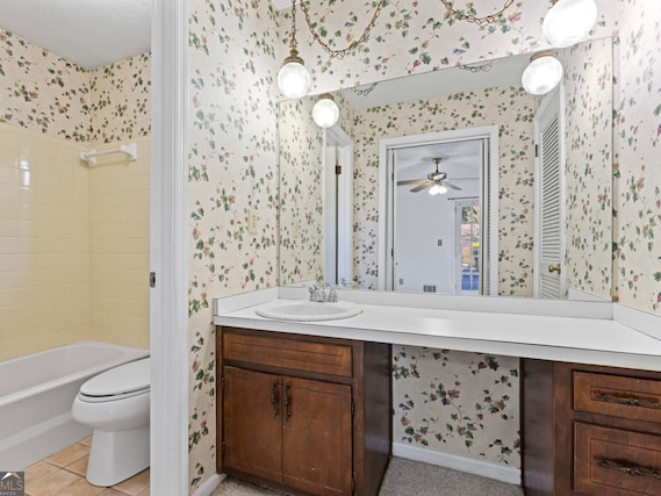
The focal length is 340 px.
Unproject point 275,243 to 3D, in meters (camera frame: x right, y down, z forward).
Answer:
(-0.33, -0.03, 2.03)

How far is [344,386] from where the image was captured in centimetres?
135

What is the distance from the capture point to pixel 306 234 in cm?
205

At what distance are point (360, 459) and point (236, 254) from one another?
1.04m

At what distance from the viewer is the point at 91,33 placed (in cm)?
229

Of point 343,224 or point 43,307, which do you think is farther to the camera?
point 43,307

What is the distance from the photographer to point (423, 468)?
175 cm

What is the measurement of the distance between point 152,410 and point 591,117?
2162 millimetres

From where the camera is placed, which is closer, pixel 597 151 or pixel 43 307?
pixel 597 151

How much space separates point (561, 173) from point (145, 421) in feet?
7.49

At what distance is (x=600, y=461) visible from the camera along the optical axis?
1.02 meters

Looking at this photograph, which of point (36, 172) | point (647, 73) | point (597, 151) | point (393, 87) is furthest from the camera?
point (36, 172)

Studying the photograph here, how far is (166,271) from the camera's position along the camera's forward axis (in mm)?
1348

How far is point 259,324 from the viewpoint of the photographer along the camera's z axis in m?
1.46

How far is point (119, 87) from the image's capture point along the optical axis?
265 cm

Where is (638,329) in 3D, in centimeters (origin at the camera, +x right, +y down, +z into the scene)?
(108, 29, 123)

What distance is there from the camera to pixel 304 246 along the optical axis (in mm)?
2052

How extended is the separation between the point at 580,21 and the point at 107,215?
10.0 feet

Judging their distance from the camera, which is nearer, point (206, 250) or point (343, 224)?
point (206, 250)

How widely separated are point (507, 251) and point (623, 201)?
0.46m

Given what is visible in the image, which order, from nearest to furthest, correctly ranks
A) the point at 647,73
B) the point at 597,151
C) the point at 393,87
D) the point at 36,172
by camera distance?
the point at 647,73 < the point at 597,151 < the point at 393,87 < the point at 36,172

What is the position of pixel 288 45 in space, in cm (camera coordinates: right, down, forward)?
(-25, -119, 202)

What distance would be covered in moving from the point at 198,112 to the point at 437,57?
1181mm
